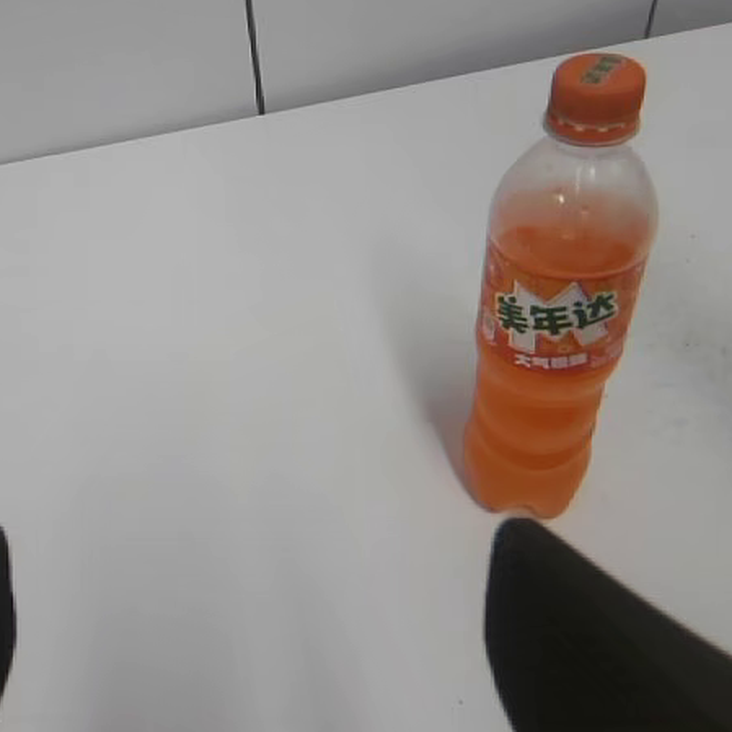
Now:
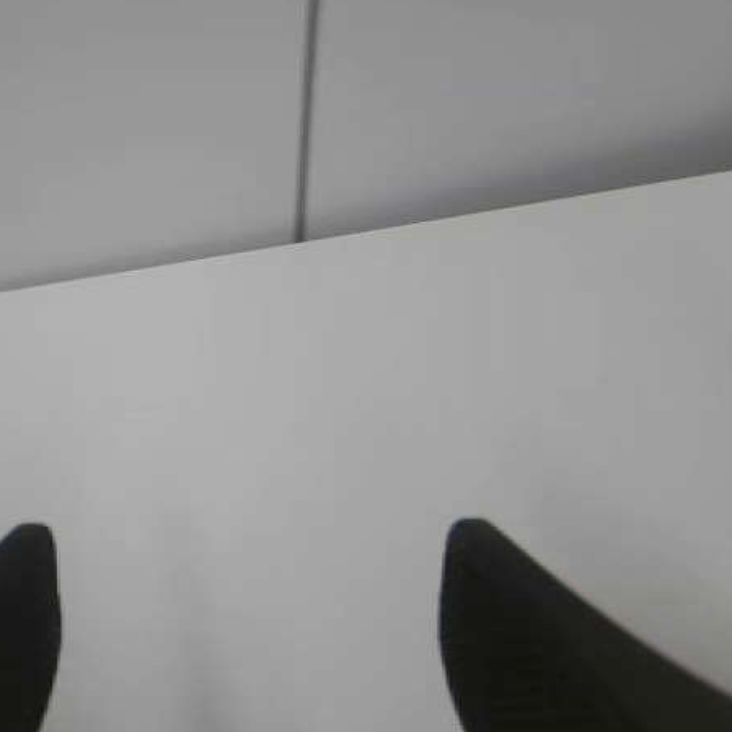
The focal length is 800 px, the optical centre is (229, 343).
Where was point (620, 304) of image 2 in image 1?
[441, 143]
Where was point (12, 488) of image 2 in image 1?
[36, 258]
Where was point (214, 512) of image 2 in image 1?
[152, 266]
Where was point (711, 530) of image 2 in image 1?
[442, 264]
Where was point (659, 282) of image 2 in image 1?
[474, 128]
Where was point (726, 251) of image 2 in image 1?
[530, 106]
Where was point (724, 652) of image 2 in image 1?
[422, 319]
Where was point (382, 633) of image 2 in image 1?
[234, 316]
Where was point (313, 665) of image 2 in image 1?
[193, 331]
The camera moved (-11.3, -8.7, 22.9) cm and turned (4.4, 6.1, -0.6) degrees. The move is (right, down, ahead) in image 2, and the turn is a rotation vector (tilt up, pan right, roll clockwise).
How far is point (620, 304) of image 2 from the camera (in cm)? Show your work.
Same point in image 1: (441, 143)
Lens distortion: small
With the camera's turn undone = (441, 143) rotated by (-4.4, -6.1, 0.6) degrees = (351, 213)
Shift in x = 351 − 620 = -269 px
Pixels from centre = 351 − 229 = 122 px
Depth = (focal length × move right − pixels from centre × move ahead) ÷ shift = (800 × (-11.3) − 122 × 22.9) ÷ (-269) = (-9040 − 2793.8) ÷ (-269) = -11833.8 ÷ (-269) = 44.0 cm
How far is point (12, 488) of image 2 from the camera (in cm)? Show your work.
Same point in image 1: (36, 258)
Lens distortion: small
With the camera's turn undone = (36, 258) rotated by (-4.4, -6.1, 0.6) degrees = (-55, 316)
Shift in y = 316 − 488 = -172 px
Pixels from centre = 316 − 343 = -27 px
Depth = (focal length × move down − pixels from centre × move ahead) ÷ shift = (800 × (-8.7) − (-27) × 22.9) ÷ (-172) = (-6960 − (-618.3)) ÷ (-172) = -6341.7 ÷ (-172) = 36.9 cm
